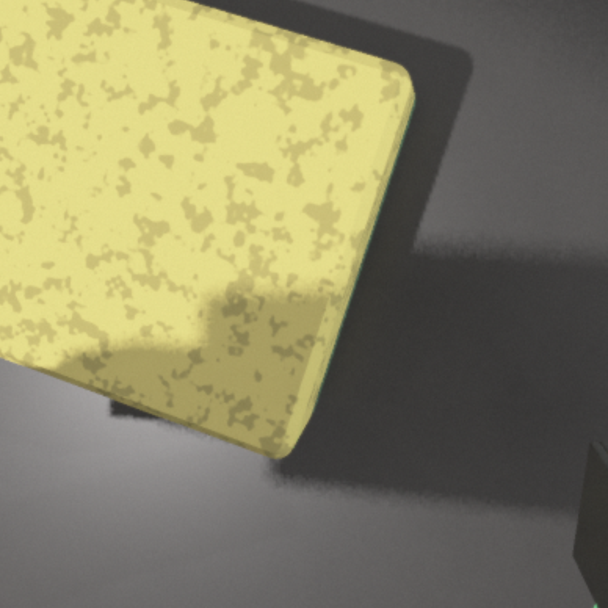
How long is a straight line from the fingertips to the sponge in cm? 6.4 cm
For the surface at (528, 179), give the up-or-down offset from the gripper's boresight in the wrist image. Answer in cm. 4.6 cm up
The surface at (528, 179), left of the hand or right of it? right
For the surface at (217, 347), what's the left/right correction for the gripper in cm? 0.9 cm to the left
How much does the wrist need to advance for the fingertips to be even with the surface at (528, 179) in cm? 4.1 cm
Along the approach axis only, how far from the fingertips to the surface at (217, 347) in cm? 1.6 cm
